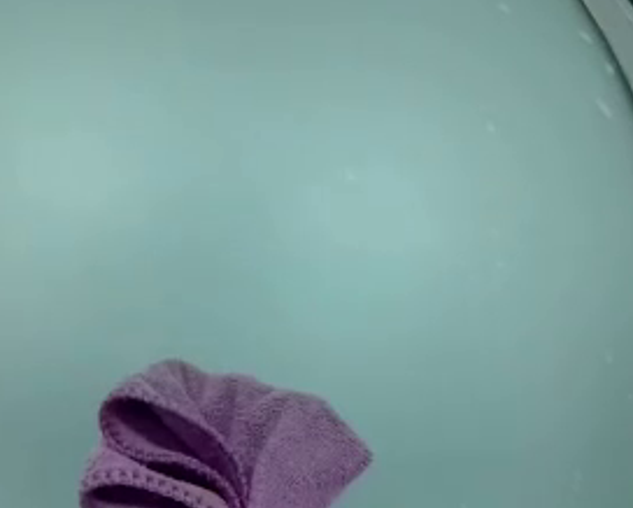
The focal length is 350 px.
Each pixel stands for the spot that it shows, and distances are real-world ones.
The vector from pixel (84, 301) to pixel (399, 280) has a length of 15.4 cm.
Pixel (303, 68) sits 22.5 cm from the camera.
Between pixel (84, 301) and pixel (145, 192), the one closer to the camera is pixel (84, 301).
